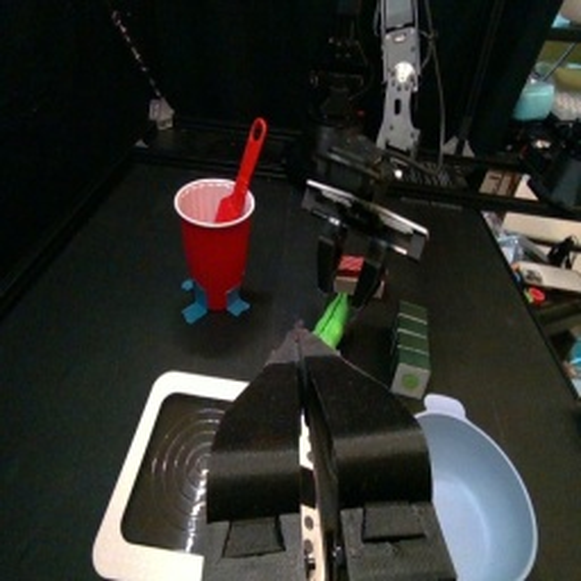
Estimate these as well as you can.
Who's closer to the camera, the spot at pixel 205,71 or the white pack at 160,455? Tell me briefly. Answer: The white pack at 160,455 is nearer.
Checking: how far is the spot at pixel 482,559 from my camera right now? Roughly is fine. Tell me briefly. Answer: That's 308 millimeters.
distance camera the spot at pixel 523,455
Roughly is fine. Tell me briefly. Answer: About 396 millimeters.
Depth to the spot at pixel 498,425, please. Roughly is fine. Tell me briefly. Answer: Looks like 419 millimeters.
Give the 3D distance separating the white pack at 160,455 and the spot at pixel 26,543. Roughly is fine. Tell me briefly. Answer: 118 millimeters
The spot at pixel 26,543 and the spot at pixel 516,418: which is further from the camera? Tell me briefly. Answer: It's the spot at pixel 516,418.
